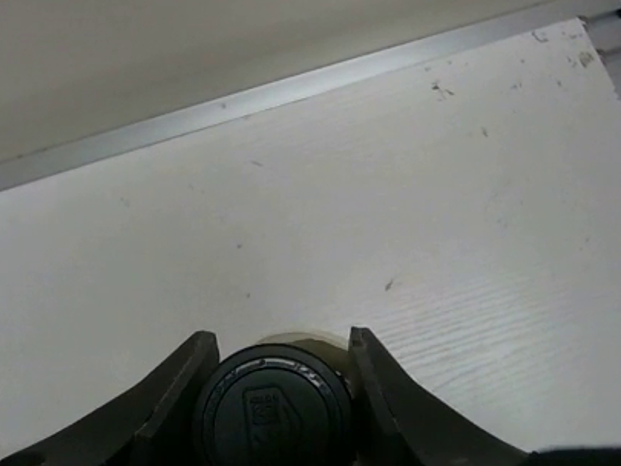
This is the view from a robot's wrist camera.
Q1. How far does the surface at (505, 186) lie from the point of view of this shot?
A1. approximately 15.3 inches

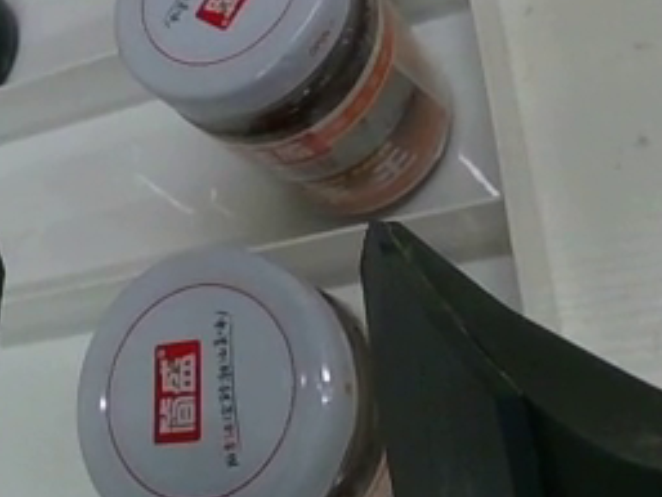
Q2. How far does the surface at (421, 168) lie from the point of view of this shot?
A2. approximately 11.8 inches

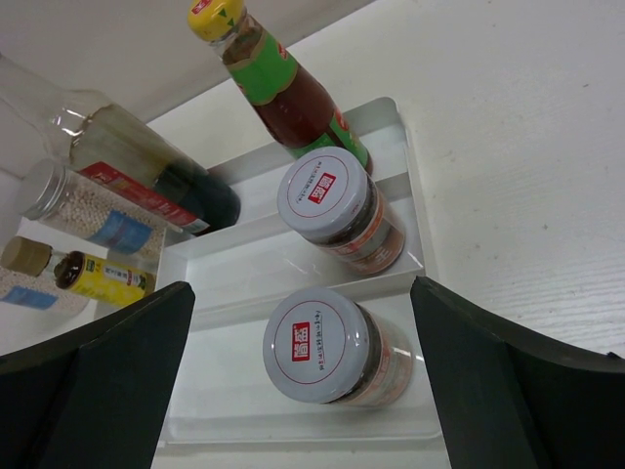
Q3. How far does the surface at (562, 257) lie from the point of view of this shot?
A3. approximately 9.8 inches

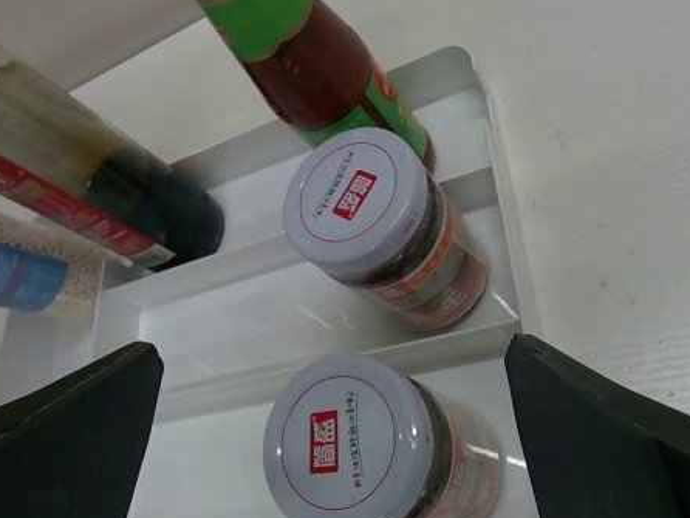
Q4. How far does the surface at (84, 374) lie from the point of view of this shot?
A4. approximately 4.6 inches

